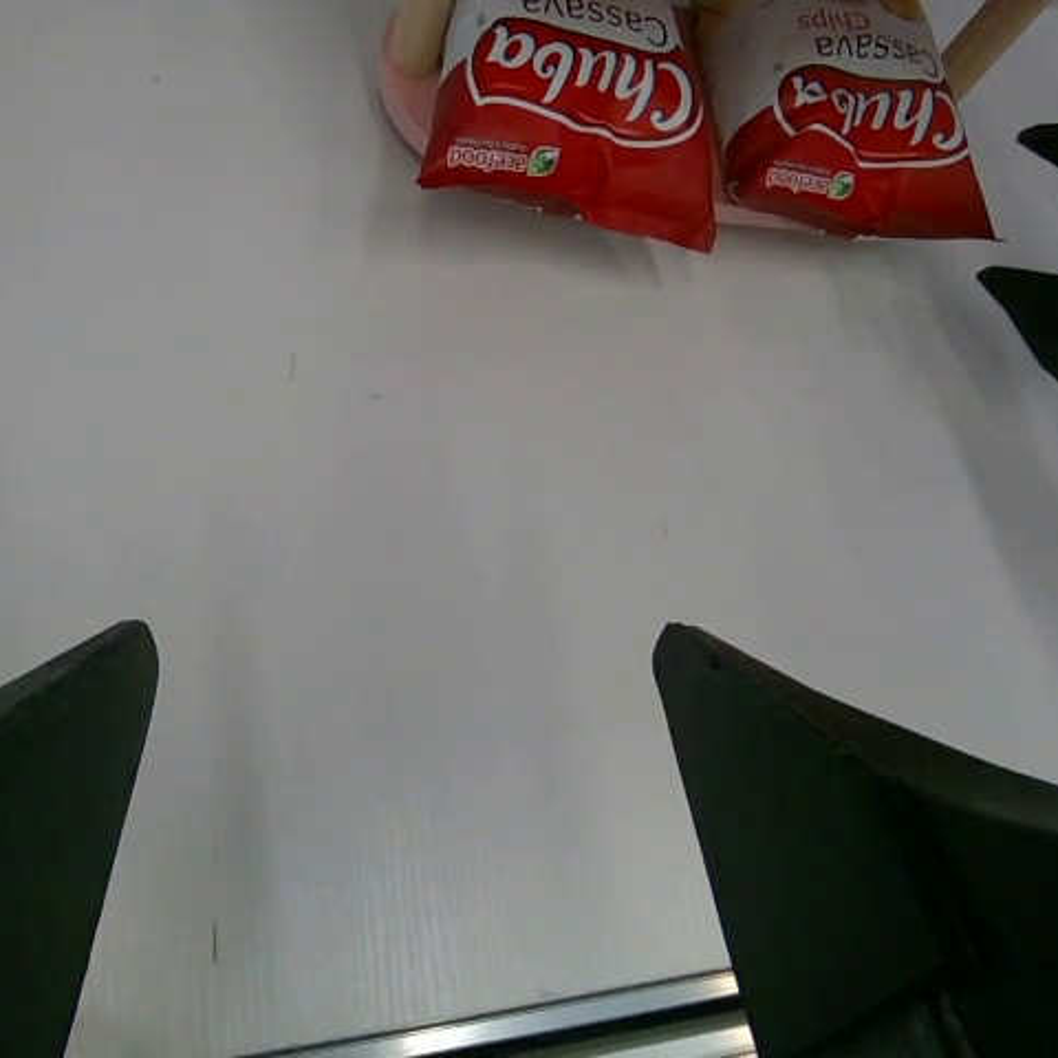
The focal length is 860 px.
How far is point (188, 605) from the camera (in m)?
0.395
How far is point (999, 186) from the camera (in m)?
0.645
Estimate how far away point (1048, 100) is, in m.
0.702
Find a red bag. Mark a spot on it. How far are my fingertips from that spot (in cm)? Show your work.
Where the fingertips would meet: pixel (413, 648), depth ~ 14.9 cm
Red bag: pixel (569, 104), depth ~ 44.1 cm
Ahead = object depth - fingertip depth = 44.1 - 14.9 = 29.2 cm
Right of the fingertips ~ 7.7 cm
Down from the fingertips ~ -24.3 cm
Distance = sqrt(ahead**2 + right**2 + down**2) = sqrt(29.2**2 + 7.7**2 + (-24.3)**2) = 38.8 cm
